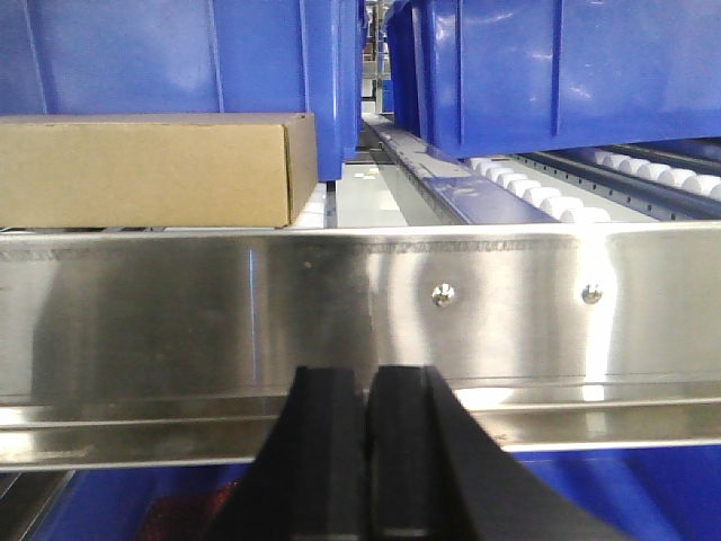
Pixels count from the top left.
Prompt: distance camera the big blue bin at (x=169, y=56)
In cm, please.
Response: About 36 cm

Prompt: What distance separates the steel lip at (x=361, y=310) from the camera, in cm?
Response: About 21 cm

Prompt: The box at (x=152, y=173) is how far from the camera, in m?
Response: About 0.26 m

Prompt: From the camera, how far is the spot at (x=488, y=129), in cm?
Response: About 59 cm

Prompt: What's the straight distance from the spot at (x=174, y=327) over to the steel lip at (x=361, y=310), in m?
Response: About 0.07 m

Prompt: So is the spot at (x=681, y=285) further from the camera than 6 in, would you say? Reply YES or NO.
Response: YES

